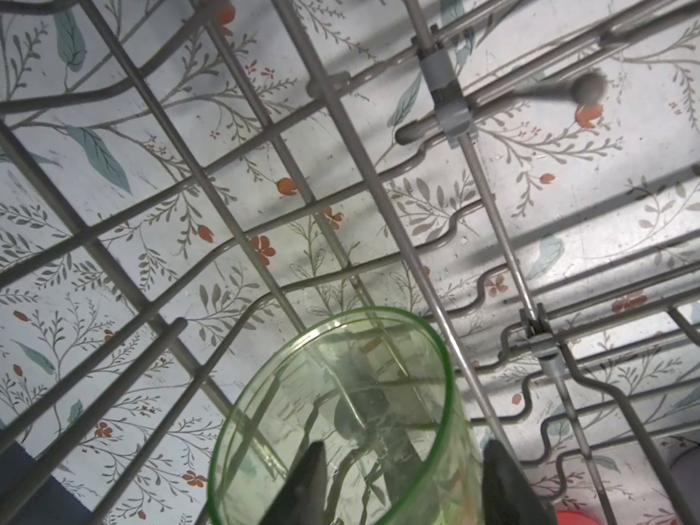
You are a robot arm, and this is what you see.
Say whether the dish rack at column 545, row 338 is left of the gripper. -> No.
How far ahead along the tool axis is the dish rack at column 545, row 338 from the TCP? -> 65 millimeters.
